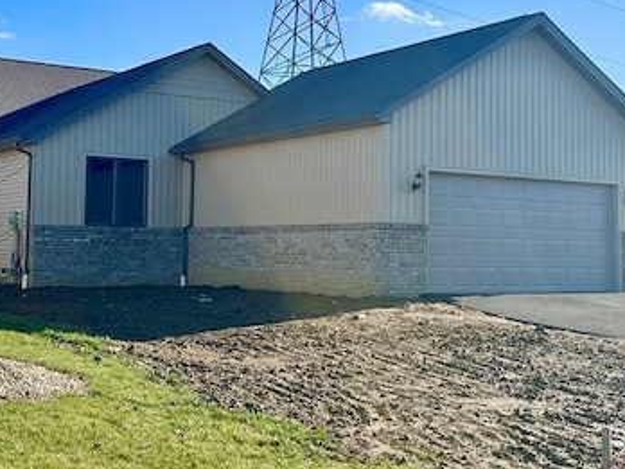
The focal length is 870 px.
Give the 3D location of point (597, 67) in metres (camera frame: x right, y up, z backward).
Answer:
(5.90, 3.46, -17.82)

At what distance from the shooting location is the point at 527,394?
27.3 ft

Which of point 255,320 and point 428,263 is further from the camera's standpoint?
point 428,263

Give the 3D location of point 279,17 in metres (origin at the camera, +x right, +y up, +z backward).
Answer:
(-1.18, 7.74, -30.76)

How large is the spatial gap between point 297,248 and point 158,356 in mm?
7470

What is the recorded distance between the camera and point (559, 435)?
686 cm

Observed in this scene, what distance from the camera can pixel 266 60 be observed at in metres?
30.9

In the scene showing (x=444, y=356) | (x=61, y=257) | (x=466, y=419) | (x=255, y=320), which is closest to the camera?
(x=466, y=419)

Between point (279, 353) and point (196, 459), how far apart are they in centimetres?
456

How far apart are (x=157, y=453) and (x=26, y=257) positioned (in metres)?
13.8

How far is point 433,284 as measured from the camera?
15867mm

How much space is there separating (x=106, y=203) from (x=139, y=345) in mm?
9839

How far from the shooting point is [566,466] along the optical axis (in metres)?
6.10

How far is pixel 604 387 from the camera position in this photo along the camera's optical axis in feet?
29.0

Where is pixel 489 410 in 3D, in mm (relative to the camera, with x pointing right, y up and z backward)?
(1525, -1510, -7605)

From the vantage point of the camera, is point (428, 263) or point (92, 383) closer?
point (92, 383)

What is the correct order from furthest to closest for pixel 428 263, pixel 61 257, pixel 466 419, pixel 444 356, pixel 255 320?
1. pixel 61 257
2. pixel 428 263
3. pixel 255 320
4. pixel 444 356
5. pixel 466 419

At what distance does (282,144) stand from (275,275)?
8.63ft

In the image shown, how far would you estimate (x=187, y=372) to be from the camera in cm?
879

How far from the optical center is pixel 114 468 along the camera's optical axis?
541 centimetres

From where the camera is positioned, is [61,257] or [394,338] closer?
[394,338]

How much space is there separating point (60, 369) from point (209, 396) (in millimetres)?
1582

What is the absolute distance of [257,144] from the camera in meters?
18.2
